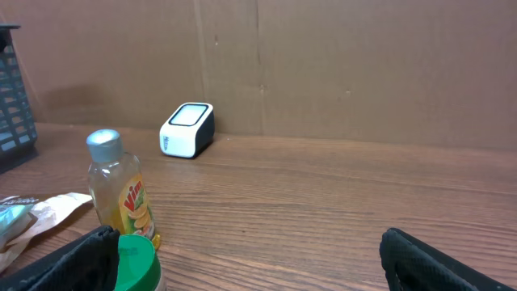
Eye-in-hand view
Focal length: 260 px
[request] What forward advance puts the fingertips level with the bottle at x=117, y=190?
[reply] 15.6 centimetres along the approach axis.
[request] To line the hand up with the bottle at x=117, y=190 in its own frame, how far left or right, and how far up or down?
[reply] Move 14.7 centimetres to the left and 8.6 centimetres down.
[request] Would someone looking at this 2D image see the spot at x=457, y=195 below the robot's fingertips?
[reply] No.
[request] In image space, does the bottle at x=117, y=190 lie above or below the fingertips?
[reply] The bottle at x=117, y=190 appears above the fingertips in the image.
